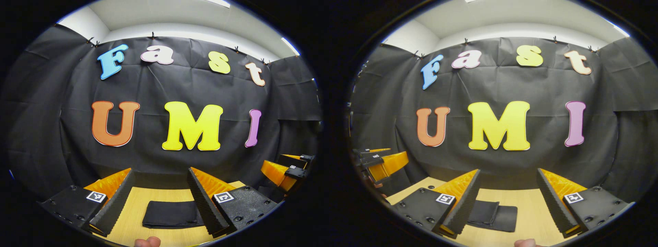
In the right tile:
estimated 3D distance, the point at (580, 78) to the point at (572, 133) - 43.6 cm.
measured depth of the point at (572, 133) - 49.7 cm.
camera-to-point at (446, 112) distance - 61.9 cm.
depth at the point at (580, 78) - 49.9 cm.
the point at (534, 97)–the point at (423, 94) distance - 76.2 cm.
